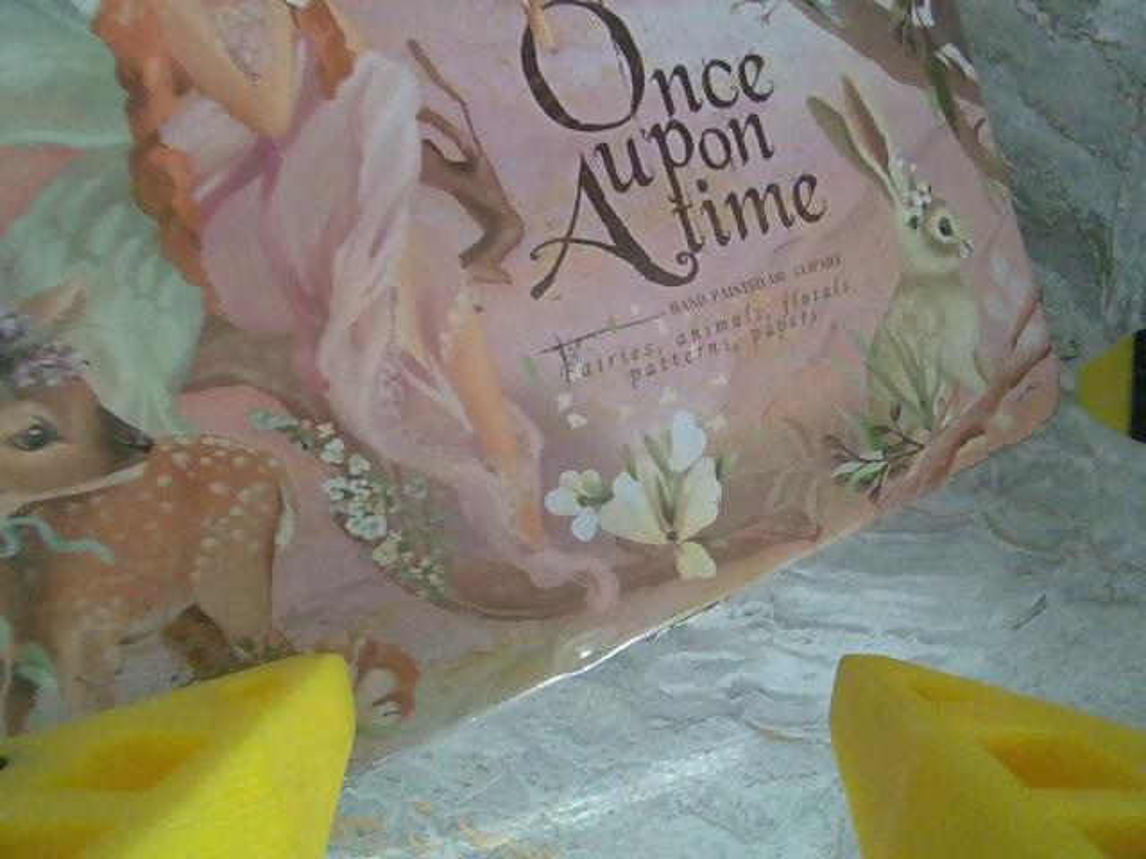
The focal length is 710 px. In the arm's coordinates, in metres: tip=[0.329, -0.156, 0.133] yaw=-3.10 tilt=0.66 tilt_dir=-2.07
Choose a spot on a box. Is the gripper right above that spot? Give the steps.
Box: at (538, 305)
Spot straight below the gripper: (519, 648)
Offset right in the image ≈ 0.003 m
Offset up in the image ≈ 0.062 m
Image right, in the arm's axes = (cos(yaw), sin(yaw)) = (cos(-3.10), sin(-3.10)) = (-0.999, -0.042)
Image up, in the arm's axes = (-sin(yaw), cos(yaw)) = (0.042, -0.999)
Move = offset right * image right + offset up * image up = 0.003 * (-0.999, -0.042) + 0.062 * (0.042, -0.999) = (0.000, -0.062) m
Target = tip + move = (0.329, -0.156) + (0.000, -0.062) = (0.329, -0.218) m
Length of the move = sqrt(0.000^2 + (-0.062)^2) = 0.062 m
Lined up (within 0.02 m)? 0.062 >= 0.02, so no
